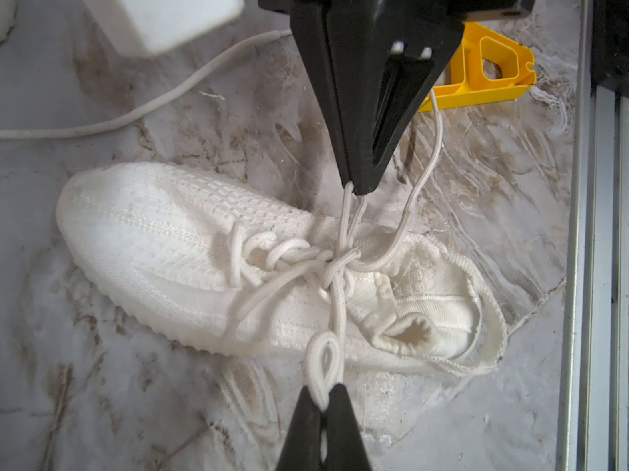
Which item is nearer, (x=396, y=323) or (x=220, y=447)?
(x=396, y=323)

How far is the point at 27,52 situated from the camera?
0.593ft

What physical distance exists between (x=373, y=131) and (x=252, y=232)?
0.238 feet

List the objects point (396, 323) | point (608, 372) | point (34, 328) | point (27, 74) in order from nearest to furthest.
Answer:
1. point (396, 323)
2. point (34, 328)
3. point (27, 74)
4. point (608, 372)

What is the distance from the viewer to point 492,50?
238mm

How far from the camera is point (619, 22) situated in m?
0.27

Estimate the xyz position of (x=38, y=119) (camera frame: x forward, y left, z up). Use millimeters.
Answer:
(174, 169, 67)

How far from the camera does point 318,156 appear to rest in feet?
0.66

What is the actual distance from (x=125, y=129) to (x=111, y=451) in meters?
0.18

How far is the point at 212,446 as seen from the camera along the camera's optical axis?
0.15m

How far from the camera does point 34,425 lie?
0.14 metres

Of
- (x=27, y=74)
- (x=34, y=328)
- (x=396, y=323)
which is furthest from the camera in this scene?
(x=27, y=74)

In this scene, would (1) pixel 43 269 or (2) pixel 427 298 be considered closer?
(2) pixel 427 298

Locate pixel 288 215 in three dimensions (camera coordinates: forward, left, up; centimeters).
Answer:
(13.8, 1.3, 0.9)

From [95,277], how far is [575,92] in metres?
0.42

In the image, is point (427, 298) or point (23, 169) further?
point (23, 169)

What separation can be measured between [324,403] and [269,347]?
0.199ft

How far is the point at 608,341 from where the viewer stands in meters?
0.21

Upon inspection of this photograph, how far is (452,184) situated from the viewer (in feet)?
0.71

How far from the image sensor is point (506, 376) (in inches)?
7.58

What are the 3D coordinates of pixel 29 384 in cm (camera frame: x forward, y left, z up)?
(14.6, 15.2, -7.5)

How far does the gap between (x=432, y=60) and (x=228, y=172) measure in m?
0.13

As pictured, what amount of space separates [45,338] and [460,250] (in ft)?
0.89
